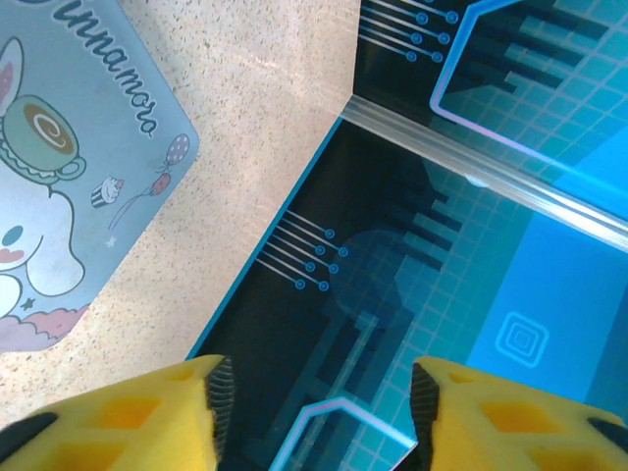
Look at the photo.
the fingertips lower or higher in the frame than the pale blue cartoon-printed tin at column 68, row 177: lower
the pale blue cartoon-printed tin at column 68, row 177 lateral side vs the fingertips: left
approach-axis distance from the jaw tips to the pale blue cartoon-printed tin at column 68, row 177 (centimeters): 6.5
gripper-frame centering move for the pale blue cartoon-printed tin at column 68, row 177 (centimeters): left by 9.3 / up by 2.8
